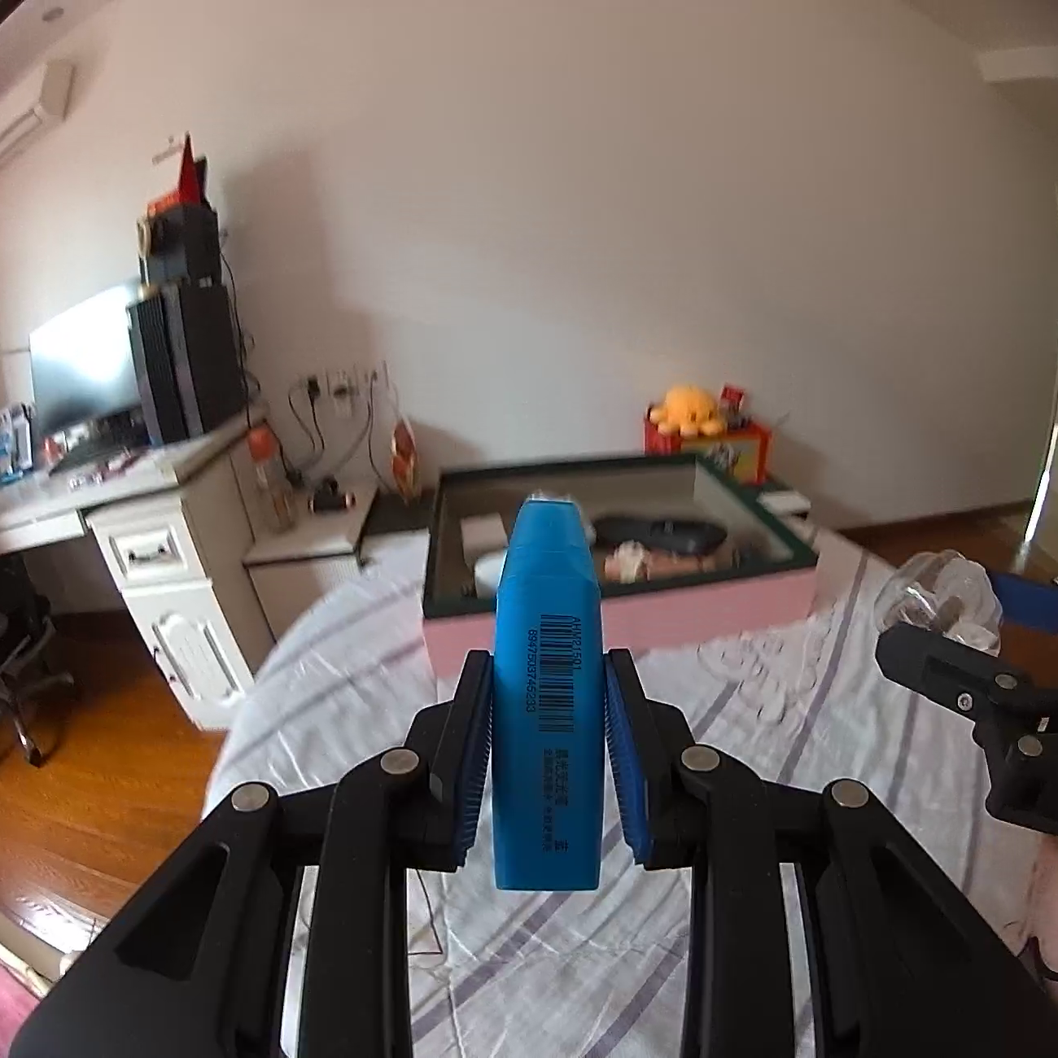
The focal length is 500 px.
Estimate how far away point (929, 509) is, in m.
1.817
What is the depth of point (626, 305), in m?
1.297
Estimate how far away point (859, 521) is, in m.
1.767
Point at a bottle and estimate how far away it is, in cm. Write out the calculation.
Location: (548, 666)
Edge pixels: (494, 693), (603, 693)
Span in pixels = 603 - 494 = 109 px
Physical span ≈ 2.4 cm
Depth = focal length × physical span / span in pixels = 500 × 2.4 / 109 = 11.0 cm
